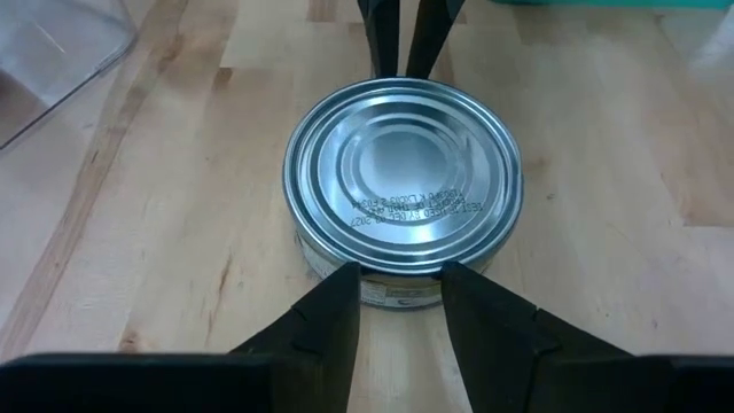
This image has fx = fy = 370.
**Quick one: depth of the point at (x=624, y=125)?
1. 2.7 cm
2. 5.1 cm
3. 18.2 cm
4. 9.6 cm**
3. 18.2 cm

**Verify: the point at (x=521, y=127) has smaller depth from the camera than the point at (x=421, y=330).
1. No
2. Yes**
1. No

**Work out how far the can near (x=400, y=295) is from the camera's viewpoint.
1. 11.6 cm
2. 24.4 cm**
1. 11.6 cm

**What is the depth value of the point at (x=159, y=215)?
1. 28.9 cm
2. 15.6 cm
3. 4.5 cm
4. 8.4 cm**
2. 15.6 cm

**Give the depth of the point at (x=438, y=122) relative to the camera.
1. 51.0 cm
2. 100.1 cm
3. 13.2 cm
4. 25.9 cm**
3. 13.2 cm

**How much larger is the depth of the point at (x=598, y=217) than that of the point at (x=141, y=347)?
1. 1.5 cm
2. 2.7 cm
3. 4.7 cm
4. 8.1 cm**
2. 2.7 cm

